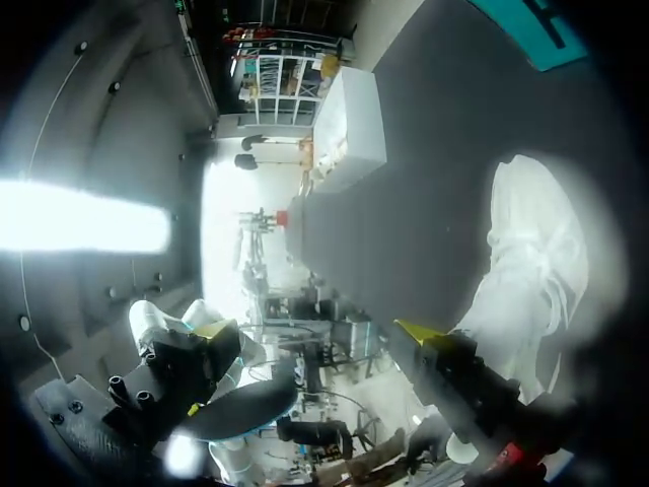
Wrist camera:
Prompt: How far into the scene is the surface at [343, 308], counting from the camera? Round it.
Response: Around 226 centimeters.

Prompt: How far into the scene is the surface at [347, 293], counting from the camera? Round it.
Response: Around 75 centimeters.

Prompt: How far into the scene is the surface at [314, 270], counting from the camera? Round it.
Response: Around 132 centimeters.

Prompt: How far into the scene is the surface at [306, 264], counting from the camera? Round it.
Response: Around 164 centimeters.

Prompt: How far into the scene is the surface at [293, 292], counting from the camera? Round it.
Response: Around 430 centimeters.

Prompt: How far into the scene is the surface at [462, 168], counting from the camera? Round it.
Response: Around 24 centimeters.

